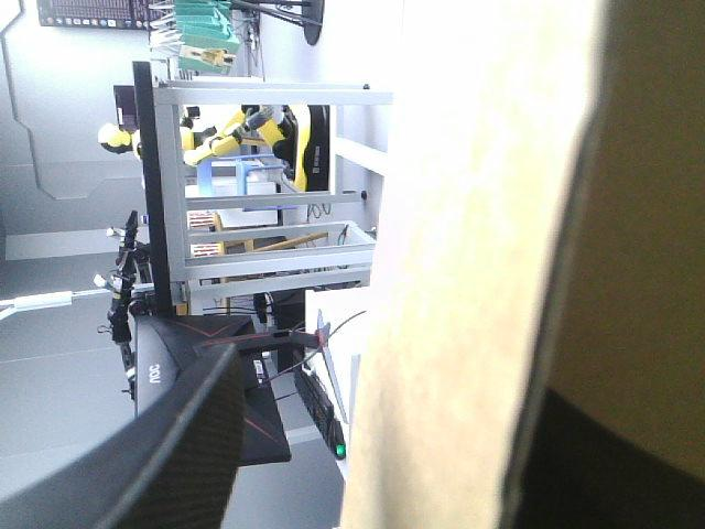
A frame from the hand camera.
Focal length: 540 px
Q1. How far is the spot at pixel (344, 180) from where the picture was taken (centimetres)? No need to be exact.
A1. The camera is 334 cm from the spot at pixel (344, 180).

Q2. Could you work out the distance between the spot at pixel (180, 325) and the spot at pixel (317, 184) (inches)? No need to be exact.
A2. Best guess: 66 in.

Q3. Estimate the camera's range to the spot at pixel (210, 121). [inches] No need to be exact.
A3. Depth: 156 in.

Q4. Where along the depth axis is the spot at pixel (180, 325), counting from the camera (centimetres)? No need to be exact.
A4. The camera is 206 cm from the spot at pixel (180, 325).

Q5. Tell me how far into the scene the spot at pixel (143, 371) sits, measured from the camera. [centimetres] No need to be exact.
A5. Depth: 189 cm.

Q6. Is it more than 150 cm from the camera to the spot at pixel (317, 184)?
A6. yep

